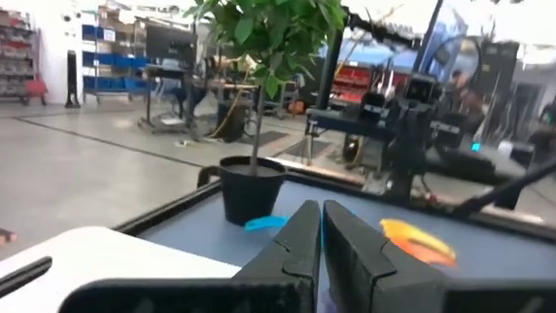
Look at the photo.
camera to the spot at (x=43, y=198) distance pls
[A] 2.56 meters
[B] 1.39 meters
A
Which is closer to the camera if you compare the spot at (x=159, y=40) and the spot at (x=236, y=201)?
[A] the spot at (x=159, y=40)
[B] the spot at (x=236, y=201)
B
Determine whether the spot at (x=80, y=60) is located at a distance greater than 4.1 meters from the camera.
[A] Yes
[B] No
A
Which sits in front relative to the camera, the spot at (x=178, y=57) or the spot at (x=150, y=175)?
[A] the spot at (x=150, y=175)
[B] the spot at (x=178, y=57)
A
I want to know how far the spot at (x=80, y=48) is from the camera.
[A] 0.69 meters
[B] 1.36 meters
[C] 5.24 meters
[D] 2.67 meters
C
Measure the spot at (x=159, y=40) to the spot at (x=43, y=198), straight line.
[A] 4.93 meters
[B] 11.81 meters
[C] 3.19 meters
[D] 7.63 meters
C
